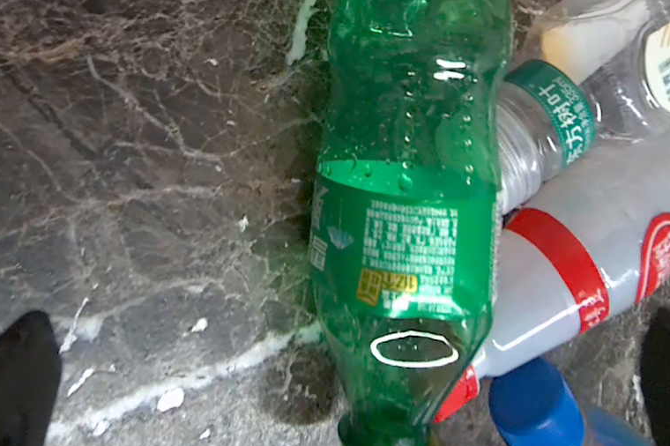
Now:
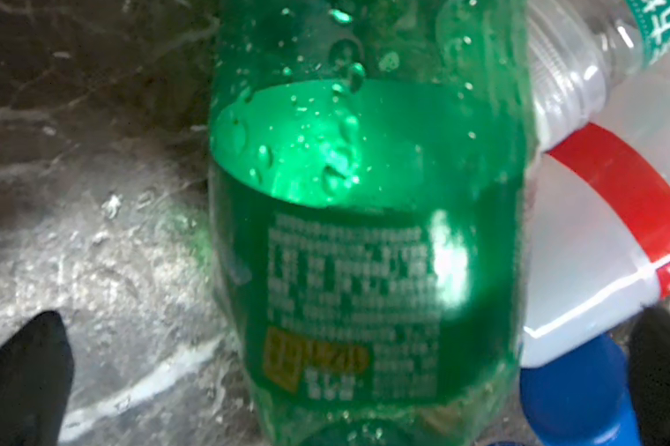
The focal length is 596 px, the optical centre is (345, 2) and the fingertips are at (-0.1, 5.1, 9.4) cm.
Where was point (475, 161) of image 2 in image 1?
[472, 185]
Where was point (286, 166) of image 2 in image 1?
[377, 177]
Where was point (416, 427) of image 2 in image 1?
[439, 336]
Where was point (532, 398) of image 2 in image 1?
[497, 404]
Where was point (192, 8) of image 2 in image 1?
[300, 104]
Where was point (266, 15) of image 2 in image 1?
[358, 107]
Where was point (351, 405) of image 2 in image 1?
[406, 314]
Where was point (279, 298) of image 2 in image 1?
[370, 249]
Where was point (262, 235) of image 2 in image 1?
[362, 213]
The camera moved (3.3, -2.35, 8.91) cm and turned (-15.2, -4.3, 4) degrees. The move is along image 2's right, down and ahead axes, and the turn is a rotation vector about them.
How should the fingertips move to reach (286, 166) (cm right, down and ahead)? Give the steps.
Same point in image 1: (377, 177)
Lens distortion: small
With the camera's turn undone = (377, 177) rotated by (15.2, 4.3, -4) degrees = (427, 11)
Parallax in y = 11 - 166 = -155 px
Pixels from centre = 11 - 2 = 9 px
Depth = (focal length * move down - pixels from centre * move ahead) / parallax = (596 * (-2.35) - 9 * 8.91) / (-155) = (-1400.6 - 80.19) / (-155) = -1480.79 / (-155) = 9.6 cm
Right of the camera = (x - centre x) * depth / focal length = (286 - 345) * 9.6 / 596 = -1.0 cm
Down from the camera = (y - centre y) * depth / focal length = (166 - 2) * 9.6 / 596 = 2.6 cm
From the fingertips = (right, down, depth) - fingertips = (-1.0, 2.6, 9.6) - (-0.1, 5.1, 9.4) = (-0.9, -2.5, 0.2) cm
If I closed now, would that point be between the fingertips? no
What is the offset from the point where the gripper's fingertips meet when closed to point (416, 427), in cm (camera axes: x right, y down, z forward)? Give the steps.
Same point in image 1: (439, 336)
Lens distortion: small
With the camera's turn undone = (439, 336) rotated by (15.2, 4.3, -4) degrees = (490, 147)
Parallax in y = 147 - 427 = -280 px
Pixels from centre = 147 - 2 = 145 px
Depth = (focal length * move down - pixels from centre * move ahead) / parallax = (596 * (-2.35) - 145 * 8.91) / (-280) = (-1400.6 - 1291.95) / (-280) = -2692.55 / (-280) = 9.6 cm
Right of the camera ~ 1.2 cm
Down from the camera ~ 6.4 cm
From the fingertips = (right, down, depth) - fingertips = (1.2, 6.4, 9.6) - (-0.1, 5.1, 9.4) = (1.3, 1.3, 0.2) cm
If I closed now, would that point be between the fingertips? maybe
